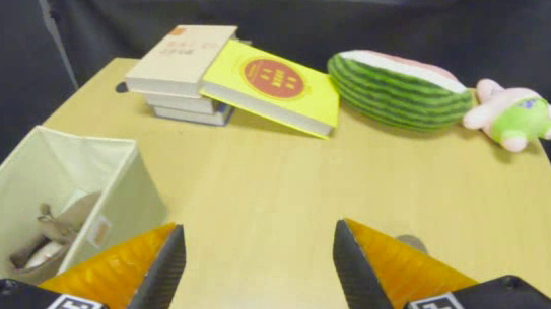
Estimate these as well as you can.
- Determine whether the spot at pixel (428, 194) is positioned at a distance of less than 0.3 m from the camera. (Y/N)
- N
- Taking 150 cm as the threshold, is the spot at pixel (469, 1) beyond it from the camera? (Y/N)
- N
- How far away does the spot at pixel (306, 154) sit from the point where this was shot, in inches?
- 24.7 in
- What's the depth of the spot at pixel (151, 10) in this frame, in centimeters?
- 87.7 cm
